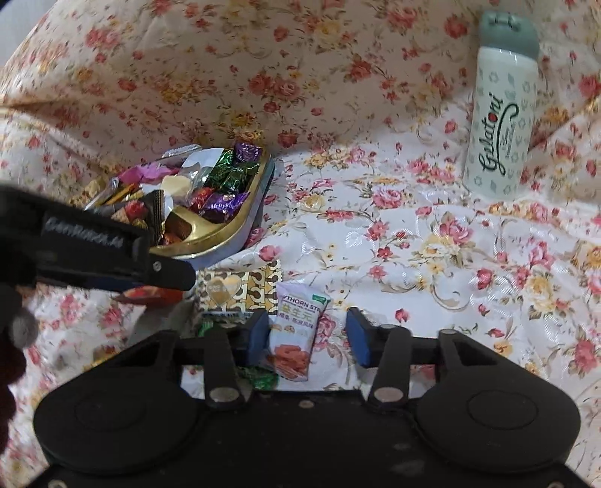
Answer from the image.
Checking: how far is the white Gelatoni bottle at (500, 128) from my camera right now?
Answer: 194mm
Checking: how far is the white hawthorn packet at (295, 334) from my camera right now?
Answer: 155mm
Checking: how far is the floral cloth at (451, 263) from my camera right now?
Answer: 178mm
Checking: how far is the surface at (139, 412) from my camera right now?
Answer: 43mm
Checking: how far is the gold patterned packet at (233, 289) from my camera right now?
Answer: 184mm
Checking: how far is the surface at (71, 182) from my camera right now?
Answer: 325mm
